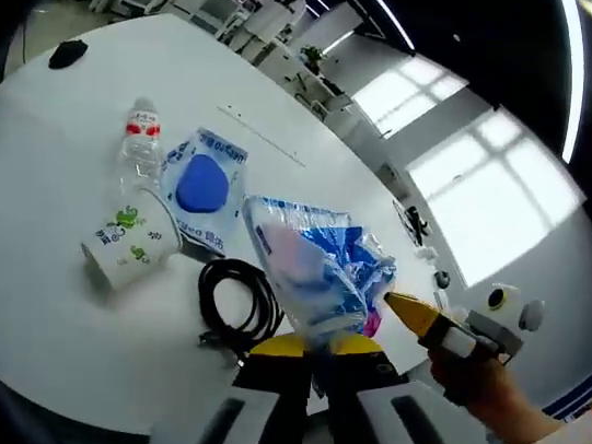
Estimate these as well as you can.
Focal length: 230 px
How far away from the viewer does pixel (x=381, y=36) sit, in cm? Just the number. 424.7
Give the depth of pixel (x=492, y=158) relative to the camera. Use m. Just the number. 1.935
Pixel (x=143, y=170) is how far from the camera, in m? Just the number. 0.203
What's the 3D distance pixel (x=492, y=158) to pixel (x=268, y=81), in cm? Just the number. 268.1
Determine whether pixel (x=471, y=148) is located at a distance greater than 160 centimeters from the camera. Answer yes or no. Yes
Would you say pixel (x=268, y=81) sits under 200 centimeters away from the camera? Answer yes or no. Yes
